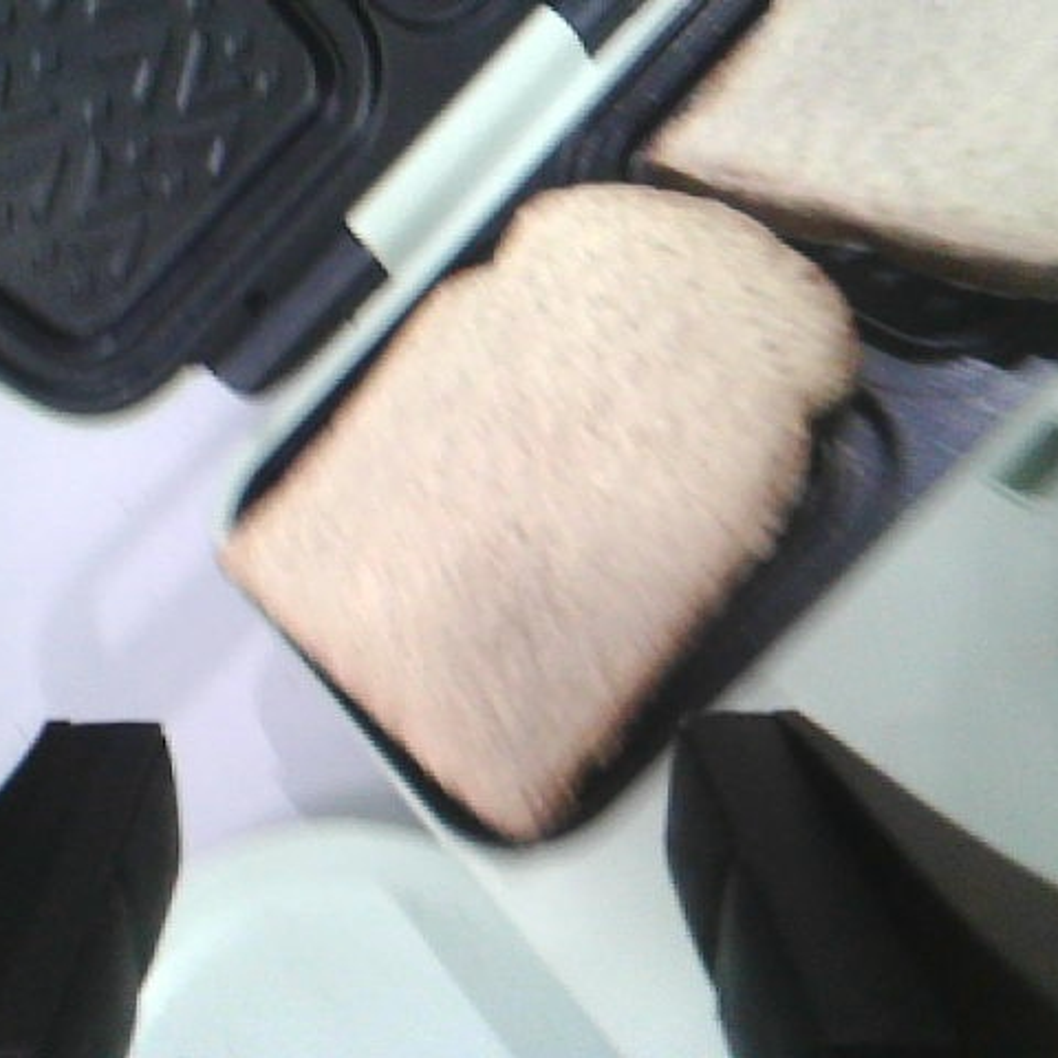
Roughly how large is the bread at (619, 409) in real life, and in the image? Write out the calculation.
Physical size ≈ 13.2 cm
Opposite edges: (367, 711), (768, 232)
Apparent size = √((768 − 367)² + (711 − 232)²) = 625 px
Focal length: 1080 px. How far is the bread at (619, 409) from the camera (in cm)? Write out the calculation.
Distance = focal length × physical size ÷ apparent size = 1080 × 13.2 ÷ 625 = 22.8 cm
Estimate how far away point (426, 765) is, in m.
0.224
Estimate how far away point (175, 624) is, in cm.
35.9
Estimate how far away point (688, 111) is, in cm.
25.1
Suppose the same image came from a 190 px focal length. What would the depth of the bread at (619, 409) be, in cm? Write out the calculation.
Distance = focal length × physical size ÷ apparent size = 190 × 13.2 ÷ 625 = 4.0 cm
